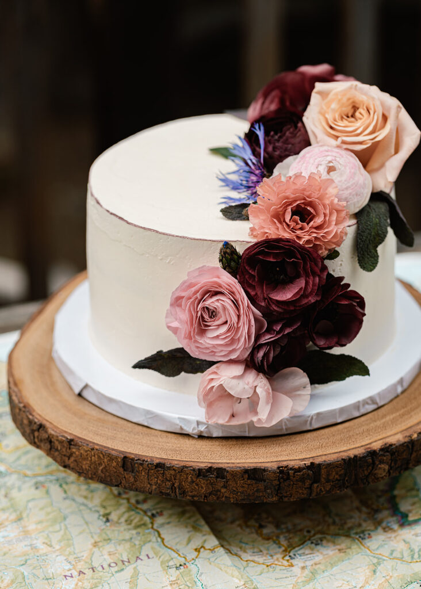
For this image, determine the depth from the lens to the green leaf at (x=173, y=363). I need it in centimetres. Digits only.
73.5
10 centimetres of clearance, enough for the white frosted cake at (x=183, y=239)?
Nope
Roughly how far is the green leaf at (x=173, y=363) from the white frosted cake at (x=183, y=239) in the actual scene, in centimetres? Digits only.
7.8
